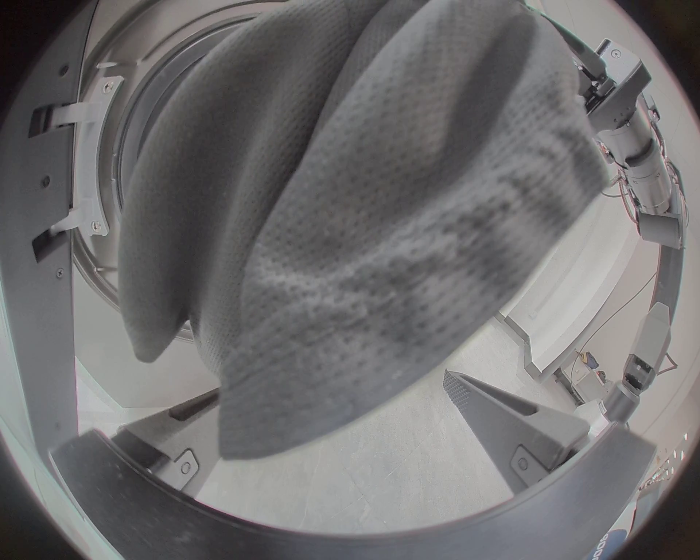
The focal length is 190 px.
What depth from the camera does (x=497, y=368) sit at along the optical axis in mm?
1017

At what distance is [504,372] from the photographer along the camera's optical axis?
3.296 feet

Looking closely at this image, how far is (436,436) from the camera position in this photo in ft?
1.579

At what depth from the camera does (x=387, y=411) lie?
0.508m

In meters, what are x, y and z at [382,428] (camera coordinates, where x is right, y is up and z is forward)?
(0.095, -0.428, 0.454)

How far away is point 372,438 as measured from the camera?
418 mm

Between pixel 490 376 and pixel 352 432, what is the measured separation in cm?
98.8

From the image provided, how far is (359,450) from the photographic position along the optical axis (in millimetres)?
378

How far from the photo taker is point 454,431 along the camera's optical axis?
1.694ft

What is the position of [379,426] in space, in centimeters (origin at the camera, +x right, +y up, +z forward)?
(8.7, -42.0, 45.8)

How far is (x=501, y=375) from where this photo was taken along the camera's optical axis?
96.4 centimetres
